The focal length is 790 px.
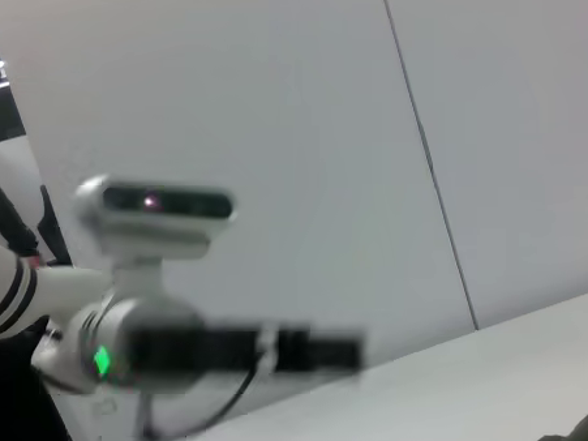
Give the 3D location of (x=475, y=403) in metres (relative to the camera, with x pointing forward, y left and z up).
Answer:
(0.653, -0.149, -0.151)

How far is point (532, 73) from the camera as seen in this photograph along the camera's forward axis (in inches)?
34.96

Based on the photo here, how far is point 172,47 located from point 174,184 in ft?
0.466

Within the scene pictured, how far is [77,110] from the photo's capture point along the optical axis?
32.41 inches

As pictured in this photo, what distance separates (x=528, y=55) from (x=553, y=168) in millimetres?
128

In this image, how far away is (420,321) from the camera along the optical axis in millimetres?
878

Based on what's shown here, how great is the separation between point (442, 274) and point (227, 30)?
0.352 meters

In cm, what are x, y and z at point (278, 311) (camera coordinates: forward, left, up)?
(85.8, 1.7, -9.9)

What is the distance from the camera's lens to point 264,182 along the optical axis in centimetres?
85.1

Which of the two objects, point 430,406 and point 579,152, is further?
point 579,152

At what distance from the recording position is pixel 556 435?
508 mm

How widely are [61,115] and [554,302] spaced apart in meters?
0.574

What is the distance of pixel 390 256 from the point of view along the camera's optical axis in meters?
0.872

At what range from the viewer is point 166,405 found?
2.787 ft

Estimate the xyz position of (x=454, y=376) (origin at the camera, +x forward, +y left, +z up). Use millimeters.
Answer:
(736, -149, -145)

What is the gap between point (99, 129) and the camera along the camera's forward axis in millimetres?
827

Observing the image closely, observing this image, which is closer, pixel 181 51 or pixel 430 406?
pixel 430 406

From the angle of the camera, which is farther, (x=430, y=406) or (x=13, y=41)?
(x=13, y=41)

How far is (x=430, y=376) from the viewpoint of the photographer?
0.756 meters

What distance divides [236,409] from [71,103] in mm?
368

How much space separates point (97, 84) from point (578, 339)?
537 mm
